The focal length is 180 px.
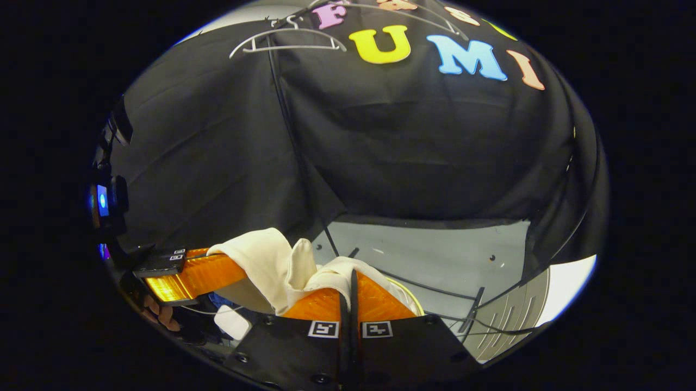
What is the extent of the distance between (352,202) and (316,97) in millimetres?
804

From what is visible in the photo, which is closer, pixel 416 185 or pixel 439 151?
pixel 439 151

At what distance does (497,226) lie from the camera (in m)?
0.881

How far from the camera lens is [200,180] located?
71.7cm

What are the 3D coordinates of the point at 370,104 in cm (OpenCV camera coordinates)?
(10.6, -54.9, 75.8)

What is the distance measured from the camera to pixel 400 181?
1013 mm

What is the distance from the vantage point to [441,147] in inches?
30.58

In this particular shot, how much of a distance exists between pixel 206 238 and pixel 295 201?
2.235ft

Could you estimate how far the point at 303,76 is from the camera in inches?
26.94

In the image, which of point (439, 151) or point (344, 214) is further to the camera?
point (344, 214)

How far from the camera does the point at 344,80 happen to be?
690mm

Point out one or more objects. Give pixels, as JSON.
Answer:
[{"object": "garment", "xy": [272, 260]}]

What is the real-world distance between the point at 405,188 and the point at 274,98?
1001 millimetres

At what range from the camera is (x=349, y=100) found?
766 mm

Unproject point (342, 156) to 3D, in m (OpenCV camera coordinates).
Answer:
(-0.037, -0.289, 0.986)

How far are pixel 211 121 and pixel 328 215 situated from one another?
1.113m

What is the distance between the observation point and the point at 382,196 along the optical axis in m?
1.129

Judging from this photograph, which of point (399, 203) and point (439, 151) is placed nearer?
point (439, 151)
